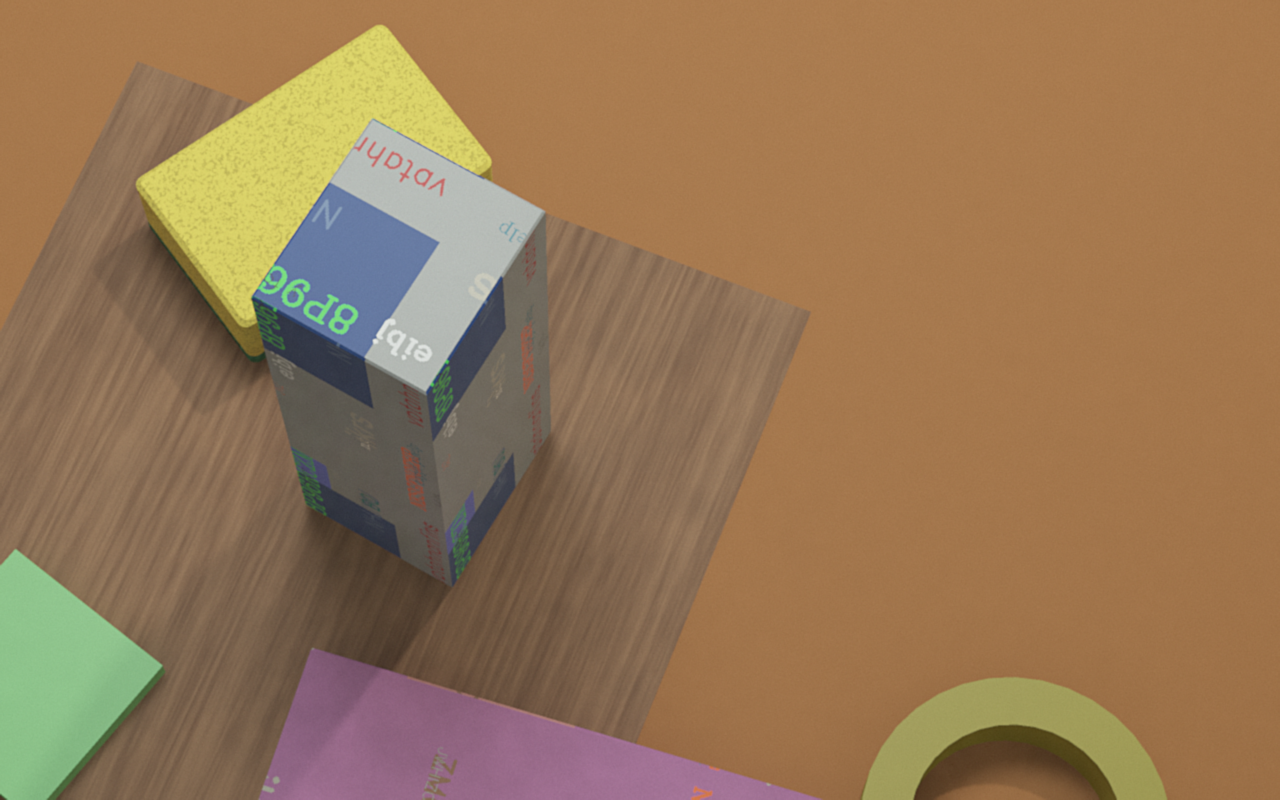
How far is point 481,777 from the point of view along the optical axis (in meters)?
1.092

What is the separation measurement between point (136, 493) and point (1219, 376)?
41.4cm

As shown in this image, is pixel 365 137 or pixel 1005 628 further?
pixel 1005 628

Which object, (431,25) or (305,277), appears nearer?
(305,277)

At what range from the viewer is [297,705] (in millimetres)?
1100

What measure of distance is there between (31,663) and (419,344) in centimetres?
25.3

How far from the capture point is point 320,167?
114.9 centimetres

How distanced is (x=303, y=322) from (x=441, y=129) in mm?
224

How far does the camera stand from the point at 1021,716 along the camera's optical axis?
1097mm

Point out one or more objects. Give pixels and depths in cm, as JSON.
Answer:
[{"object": "box", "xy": [411, 349], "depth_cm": 94.5}]

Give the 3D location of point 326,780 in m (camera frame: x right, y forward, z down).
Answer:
(-0.112, 1.091, 0.136)

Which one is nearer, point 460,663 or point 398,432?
point 398,432

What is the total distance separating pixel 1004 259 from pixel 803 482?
12.2 cm

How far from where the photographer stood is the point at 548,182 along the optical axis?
1192 millimetres

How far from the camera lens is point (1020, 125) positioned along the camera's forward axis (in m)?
1.204

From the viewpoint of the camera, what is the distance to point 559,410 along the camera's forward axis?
45.63 inches

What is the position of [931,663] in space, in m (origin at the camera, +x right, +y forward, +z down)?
(0.108, 1.128, 0.097)

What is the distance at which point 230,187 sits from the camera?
3.757ft
